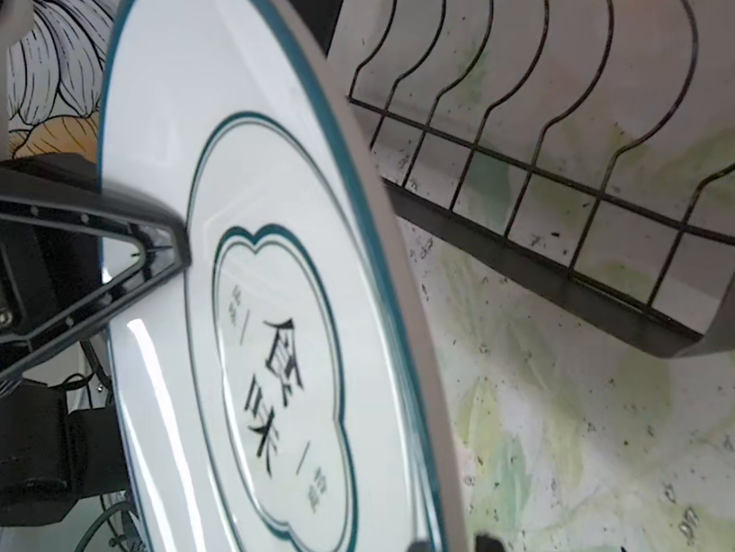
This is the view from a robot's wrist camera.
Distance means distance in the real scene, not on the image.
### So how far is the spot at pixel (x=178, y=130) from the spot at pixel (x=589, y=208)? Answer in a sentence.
Measured in 3D, the distance from the spot at pixel (x=178, y=130) to the spot at pixel (x=589, y=208) is 6.8 inches.

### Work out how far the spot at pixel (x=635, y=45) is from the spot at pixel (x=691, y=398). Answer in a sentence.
The spot at pixel (x=635, y=45) and the spot at pixel (x=691, y=398) are 5.4 inches apart.

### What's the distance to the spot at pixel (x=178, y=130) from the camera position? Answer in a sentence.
The spot at pixel (x=178, y=130) sits 6.8 inches from the camera.

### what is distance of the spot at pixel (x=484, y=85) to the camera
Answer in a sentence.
Measured from the camera, the spot at pixel (x=484, y=85) is 11.8 inches away.

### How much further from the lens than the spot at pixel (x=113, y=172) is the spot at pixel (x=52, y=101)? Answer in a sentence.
Depth-wise, the spot at pixel (x=52, y=101) exceeds the spot at pixel (x=113, y=172) by 18.6 inches.

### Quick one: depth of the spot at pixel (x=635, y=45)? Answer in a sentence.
The range from the camera to the spot at pixel (x=635, y=45) is 9.3 inches.

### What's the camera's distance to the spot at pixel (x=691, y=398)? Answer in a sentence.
Measured from the camera, the spot at pixel (x=691, y=398) is 8.8 inches away.

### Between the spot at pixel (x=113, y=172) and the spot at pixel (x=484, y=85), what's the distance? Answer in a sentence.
Taking depth into account, the spot at pixel (x=113, y=172) and the spot at pixel (x=484, y=85) are 7.0 inches apart.

